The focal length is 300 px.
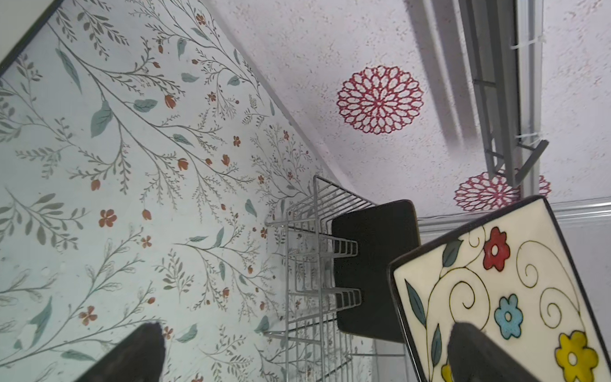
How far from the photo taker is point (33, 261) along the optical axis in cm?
24.3

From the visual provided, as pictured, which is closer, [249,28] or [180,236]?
[180,236]

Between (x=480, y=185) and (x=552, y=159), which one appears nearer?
(x=552, y=159)

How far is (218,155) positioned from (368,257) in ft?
1.05

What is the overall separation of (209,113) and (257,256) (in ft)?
0.69

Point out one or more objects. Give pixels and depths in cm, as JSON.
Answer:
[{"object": "black square plate", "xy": [371, 264], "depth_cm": 55.4}]

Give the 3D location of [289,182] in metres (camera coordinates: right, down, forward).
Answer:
(-0.033, -0.017, 0.573)

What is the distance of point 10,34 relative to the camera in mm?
221

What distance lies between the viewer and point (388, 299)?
0.52 metres

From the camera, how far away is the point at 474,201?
0.82 meters

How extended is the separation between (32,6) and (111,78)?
0.09 metres

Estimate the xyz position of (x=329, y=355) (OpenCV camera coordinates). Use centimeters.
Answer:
(4.5, 29.5, 60.7)

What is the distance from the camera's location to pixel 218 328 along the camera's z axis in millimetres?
390

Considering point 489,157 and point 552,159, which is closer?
point 489,157

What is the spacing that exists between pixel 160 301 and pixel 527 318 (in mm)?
366

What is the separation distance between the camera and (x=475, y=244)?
0.28 meters

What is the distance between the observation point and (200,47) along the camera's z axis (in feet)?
1.39

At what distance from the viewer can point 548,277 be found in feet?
1.01
